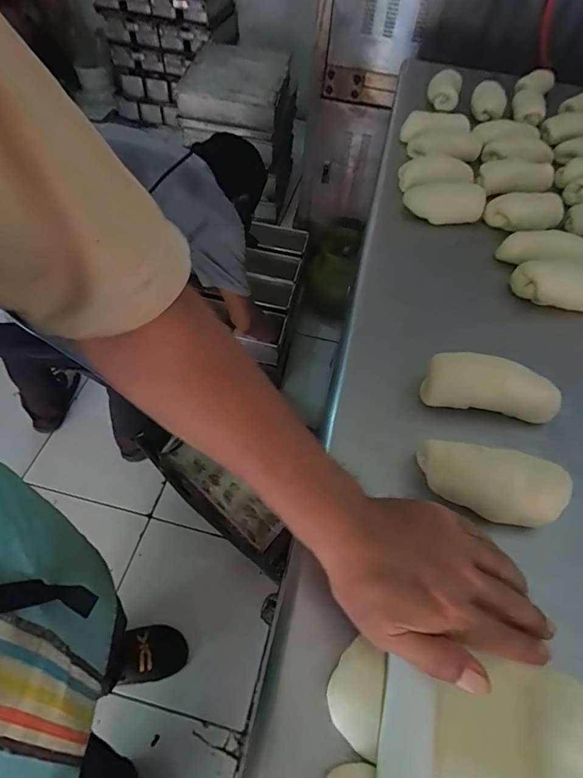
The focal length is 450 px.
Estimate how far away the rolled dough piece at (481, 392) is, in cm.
44.3
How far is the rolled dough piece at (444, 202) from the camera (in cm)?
64.9
